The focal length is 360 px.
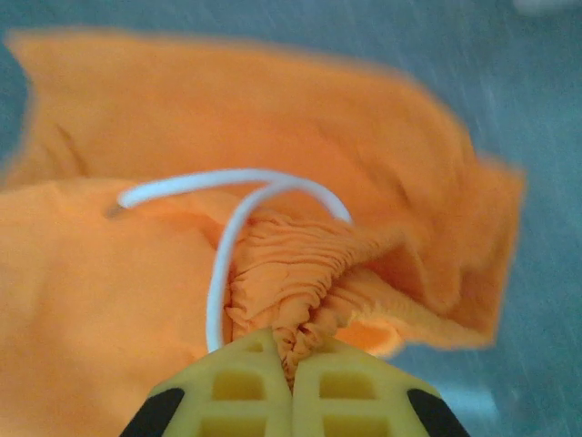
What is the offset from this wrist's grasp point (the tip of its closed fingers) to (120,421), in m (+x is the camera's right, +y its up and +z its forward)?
(-0.095, -0.076, 0.098)

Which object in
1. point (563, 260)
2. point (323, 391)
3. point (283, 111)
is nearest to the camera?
point (323, 391)

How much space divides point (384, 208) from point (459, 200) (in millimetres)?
55

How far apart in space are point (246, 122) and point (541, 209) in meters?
0.24

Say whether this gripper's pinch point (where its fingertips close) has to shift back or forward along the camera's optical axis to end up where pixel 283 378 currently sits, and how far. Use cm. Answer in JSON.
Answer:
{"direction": "back", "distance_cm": 2.6}

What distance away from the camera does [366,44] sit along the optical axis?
289 millimetres

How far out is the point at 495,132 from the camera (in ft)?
0.85

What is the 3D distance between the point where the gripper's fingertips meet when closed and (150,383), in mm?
131

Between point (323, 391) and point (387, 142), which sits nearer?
point (323, 391)

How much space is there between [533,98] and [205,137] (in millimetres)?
266

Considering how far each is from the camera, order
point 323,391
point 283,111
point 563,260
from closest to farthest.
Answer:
point 323,391 < point 563,260 < point 283,111

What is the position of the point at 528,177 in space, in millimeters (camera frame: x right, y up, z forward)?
(168, 27, 252)

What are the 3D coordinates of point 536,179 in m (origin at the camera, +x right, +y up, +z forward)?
(0.172, 0.025, 0.251)

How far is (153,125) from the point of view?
349 millimetres

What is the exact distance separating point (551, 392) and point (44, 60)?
1.823ft

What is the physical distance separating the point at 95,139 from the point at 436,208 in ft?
1.12

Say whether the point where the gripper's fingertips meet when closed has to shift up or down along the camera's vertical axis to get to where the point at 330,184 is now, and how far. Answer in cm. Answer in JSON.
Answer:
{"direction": "up", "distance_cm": 6.1}

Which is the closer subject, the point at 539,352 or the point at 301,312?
the point at 301,312

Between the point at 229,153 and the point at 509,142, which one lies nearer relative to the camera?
the point at 509,142

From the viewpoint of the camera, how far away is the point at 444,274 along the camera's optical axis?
24.6 centimetres

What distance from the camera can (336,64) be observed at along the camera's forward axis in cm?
29.6

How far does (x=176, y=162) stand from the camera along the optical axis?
0.34 m

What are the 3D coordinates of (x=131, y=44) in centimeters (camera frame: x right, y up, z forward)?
(-16.4, 17.2, 35.5)

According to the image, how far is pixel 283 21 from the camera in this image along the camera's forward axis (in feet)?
1.02

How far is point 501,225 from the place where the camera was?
24.9cm

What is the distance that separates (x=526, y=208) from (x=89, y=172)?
40.3 centimetres

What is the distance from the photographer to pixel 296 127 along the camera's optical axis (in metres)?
0.30
